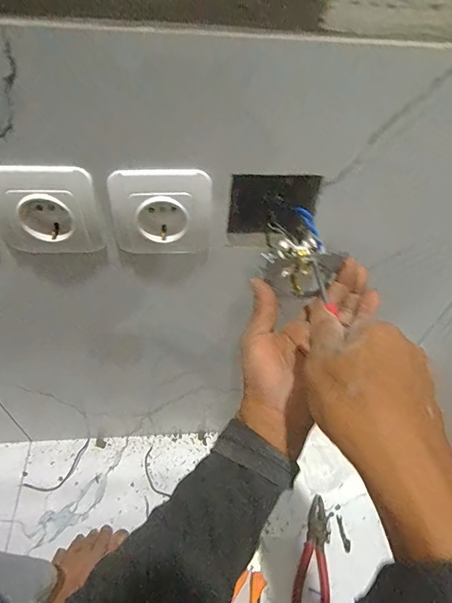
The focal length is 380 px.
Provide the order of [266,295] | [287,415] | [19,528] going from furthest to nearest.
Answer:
1. [19,528]
2. [266,295]
3. [287,415]

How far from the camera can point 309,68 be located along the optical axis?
306mm

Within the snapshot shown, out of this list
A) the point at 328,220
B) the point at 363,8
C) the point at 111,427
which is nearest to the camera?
the point at 363,8

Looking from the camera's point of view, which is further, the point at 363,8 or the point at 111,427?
the point at 111,427

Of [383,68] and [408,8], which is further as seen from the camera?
[383,68]

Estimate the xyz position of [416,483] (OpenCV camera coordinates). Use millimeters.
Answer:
(89, 85, 174)

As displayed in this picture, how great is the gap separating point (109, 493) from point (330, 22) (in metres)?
0.660

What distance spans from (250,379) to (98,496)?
0.443 meters

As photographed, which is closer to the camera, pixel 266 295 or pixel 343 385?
pixel 343 385

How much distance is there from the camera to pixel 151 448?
65.4cm

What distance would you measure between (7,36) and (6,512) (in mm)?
641

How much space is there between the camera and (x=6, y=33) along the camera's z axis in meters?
0.213

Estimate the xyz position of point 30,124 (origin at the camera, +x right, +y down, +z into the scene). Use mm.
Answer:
(-134, -120, 258)

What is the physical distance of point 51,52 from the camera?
229 mm

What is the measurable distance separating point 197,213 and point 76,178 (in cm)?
9.4

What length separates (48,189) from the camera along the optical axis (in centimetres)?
28.2

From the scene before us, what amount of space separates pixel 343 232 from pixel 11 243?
0.320 metres

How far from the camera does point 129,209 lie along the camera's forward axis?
0.305m

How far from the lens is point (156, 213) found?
12.75 inches

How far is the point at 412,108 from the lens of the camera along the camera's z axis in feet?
0.900

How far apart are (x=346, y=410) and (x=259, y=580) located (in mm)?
466

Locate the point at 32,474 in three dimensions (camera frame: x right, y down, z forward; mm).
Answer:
(-329, 294, 615)

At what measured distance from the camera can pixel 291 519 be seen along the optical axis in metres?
0.599
